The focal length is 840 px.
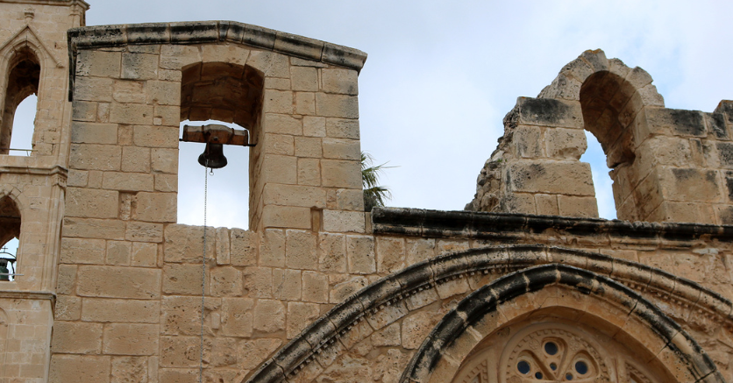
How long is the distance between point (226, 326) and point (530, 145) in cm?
262

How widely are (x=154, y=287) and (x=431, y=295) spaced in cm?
177

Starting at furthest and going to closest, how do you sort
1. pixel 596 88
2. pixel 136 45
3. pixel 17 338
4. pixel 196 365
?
pixel 17 338, pixel 596 88, pixel 136 45, pixel 196 365

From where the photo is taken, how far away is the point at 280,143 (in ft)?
19.0

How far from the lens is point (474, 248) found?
224 inches

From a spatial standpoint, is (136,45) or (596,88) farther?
(596,88)

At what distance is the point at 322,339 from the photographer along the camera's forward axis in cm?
517

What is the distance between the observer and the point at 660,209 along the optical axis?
20.9 ft

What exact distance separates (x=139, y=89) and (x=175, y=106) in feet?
0.90

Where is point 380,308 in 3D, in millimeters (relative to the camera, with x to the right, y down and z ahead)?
(85, 749, 5383)

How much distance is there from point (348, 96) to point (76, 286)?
7.59ft

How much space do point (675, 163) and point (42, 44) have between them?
16.1 meters

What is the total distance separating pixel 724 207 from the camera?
21.2 feet

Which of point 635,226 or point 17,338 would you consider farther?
point 17,338

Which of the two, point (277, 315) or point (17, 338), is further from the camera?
point (17, 338)

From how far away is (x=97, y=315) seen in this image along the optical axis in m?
5.03

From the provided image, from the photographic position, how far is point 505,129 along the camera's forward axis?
21.4ft

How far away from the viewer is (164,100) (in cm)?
575

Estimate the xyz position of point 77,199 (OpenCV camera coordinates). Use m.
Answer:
(-1.84, 0.05, 5.30)

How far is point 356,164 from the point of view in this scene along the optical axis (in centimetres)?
590

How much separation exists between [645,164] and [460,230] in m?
1.81

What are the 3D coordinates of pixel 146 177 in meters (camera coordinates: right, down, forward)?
(-1.44, -0.09, 5.48)

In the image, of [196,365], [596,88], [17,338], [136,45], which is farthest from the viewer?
[17,338]
